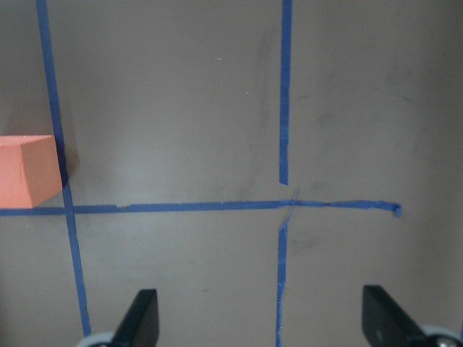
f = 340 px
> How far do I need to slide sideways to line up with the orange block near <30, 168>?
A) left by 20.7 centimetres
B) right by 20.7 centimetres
A
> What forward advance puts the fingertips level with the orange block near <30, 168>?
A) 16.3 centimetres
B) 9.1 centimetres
A
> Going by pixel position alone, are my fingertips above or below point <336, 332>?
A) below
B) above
B
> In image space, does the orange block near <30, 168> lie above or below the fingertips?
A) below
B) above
B
